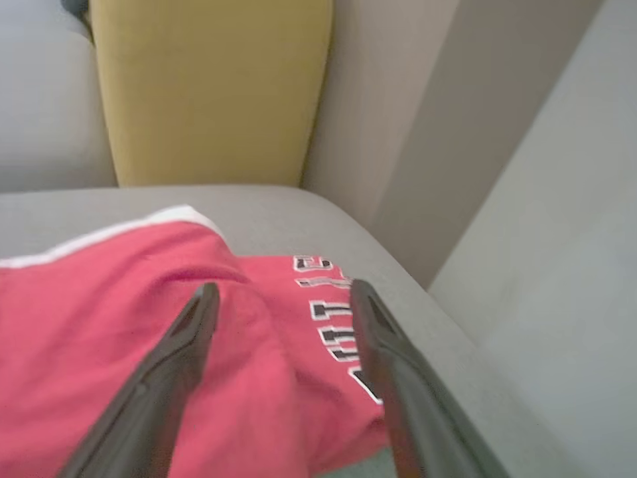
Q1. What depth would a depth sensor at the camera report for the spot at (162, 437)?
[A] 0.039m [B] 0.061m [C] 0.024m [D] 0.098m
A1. [B] 0.061m

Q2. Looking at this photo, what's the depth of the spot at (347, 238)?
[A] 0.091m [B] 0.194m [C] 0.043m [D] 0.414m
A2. [D] 0.414m

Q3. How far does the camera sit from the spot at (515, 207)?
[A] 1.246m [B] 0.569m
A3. [B] 0.569m

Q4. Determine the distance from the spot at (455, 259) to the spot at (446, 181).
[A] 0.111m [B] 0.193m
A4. [B] 0.193m

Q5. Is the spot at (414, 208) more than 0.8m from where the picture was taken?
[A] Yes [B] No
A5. [B] No

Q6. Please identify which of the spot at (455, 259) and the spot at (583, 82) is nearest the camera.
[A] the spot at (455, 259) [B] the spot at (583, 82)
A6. [B] the spot at (583, 82)

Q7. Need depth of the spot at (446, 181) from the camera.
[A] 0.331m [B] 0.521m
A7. [B] 0.521m

